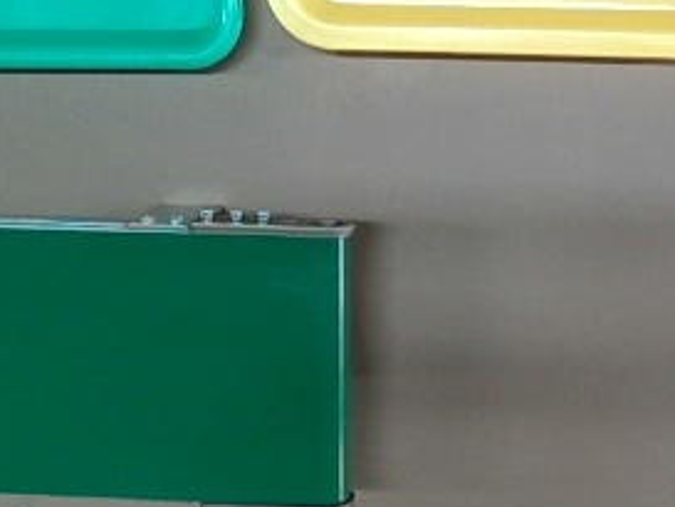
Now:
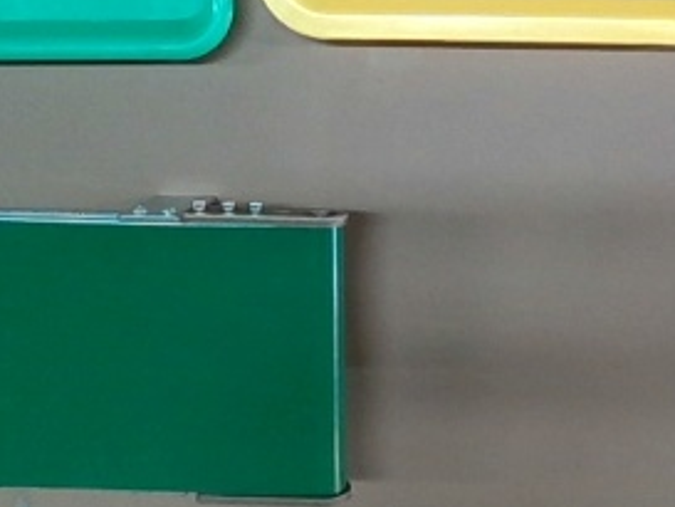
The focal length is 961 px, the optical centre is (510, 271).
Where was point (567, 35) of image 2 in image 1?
[574, 48]
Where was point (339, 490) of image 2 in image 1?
[343, 500]
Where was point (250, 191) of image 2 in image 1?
[258, 200]
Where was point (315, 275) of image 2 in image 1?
[321, 285]
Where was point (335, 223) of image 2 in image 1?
[342, 233]
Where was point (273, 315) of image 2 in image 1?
[280, 324]
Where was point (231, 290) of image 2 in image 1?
[238, 299]
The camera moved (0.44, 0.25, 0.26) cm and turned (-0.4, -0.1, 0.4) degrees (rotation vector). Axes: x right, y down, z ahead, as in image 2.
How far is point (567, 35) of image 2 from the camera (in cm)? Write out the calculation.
In image 1: (574, 48)
Lens distortion: small
Without the rotation = (574, 48) rotated by (0.4, 0.1, -0.4) degrees = (574, 40)
Shift in x = 574 - 567 = 7 px, too small to triangulate
Depth by eye ≈ 50.9 cm
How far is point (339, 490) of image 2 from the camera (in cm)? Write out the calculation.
In image 1: (343, 500)
Lens distortion: small
Without the rotation = (343, 500) rotated by (0.4, 0.1, -0.4) degrees = (347, 494)
Shift in x = 347 - 339 = 8 px, too small to triangulate
Depth by eye ≈ 52.5 cm
